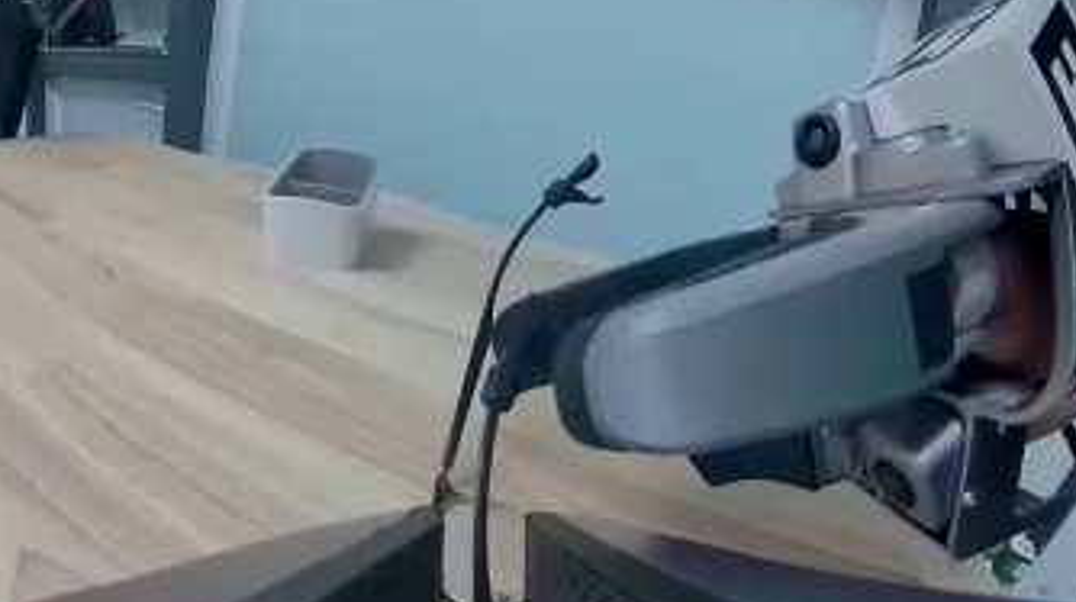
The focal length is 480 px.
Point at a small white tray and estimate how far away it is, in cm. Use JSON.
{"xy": [317, 204], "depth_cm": 40.7}
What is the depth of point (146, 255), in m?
0.38
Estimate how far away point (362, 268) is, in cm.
45.3
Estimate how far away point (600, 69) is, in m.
0.96
